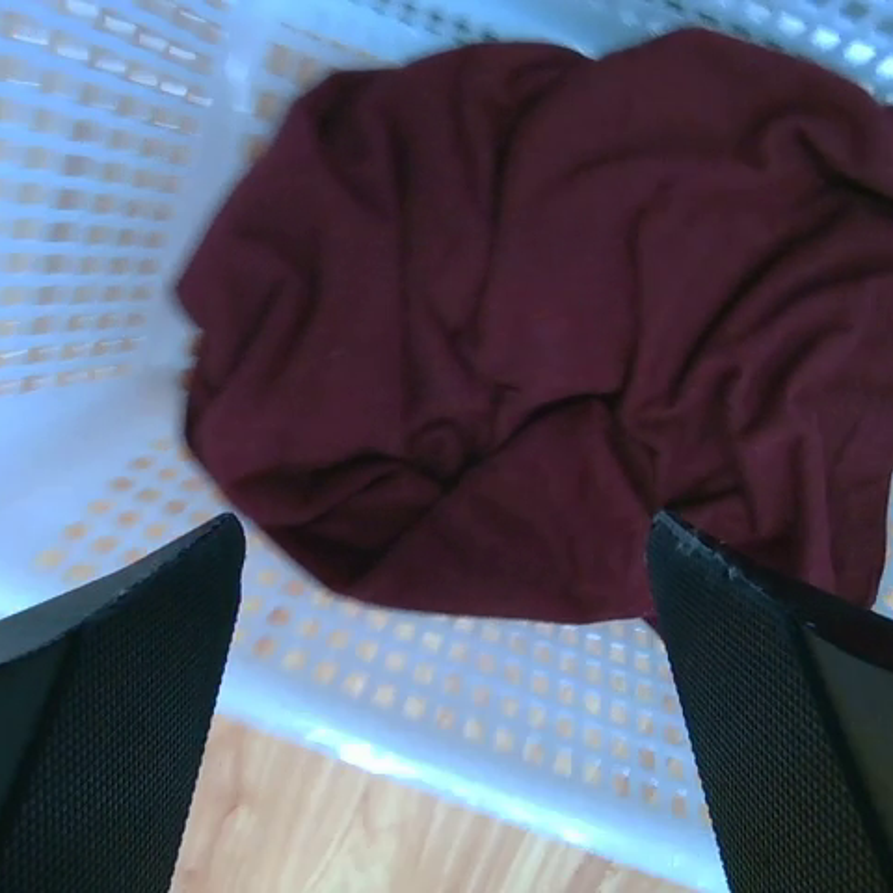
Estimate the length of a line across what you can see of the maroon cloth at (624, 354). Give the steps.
True size ≈ 18.9 cm
Endpoints: (606, 59), (640, 614)
Apparent size = √((640 - 606)² + (614 - 59)²) = 556 px
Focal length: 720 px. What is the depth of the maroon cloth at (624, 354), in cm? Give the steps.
Distance = focal length · true size / apparent size = 720 · 18.9 / 556 = 24.5 cm
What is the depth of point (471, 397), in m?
0.261
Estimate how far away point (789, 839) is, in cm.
8.9
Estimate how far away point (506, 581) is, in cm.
26.3
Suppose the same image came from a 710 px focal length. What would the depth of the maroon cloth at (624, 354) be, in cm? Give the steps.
Distance = focal length · true size / apparent size = 710 · 18.9 / 556 = 24.1 cm
